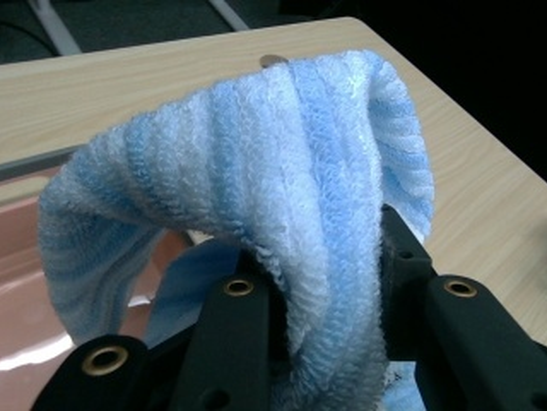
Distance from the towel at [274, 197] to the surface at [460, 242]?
0.405m.
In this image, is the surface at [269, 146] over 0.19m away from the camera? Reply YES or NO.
NO.
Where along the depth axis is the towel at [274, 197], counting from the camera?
0.077m.
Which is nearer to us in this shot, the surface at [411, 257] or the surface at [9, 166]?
The surface at [411, 257].
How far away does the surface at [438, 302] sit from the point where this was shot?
0.068m.
